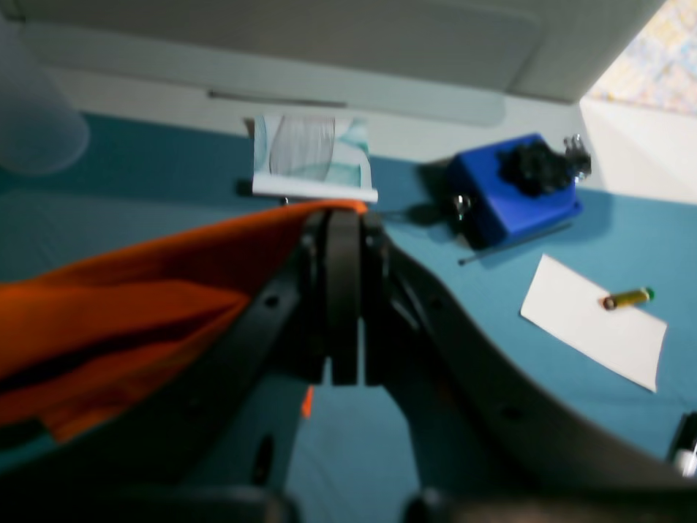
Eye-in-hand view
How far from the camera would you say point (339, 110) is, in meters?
0.457 meters
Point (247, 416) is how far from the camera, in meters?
0.061 meters
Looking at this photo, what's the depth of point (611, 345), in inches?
14.9 inches
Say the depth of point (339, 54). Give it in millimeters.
464 millimeters
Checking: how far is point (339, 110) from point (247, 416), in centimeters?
44.2 centimeters
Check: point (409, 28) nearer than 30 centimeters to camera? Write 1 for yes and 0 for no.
0
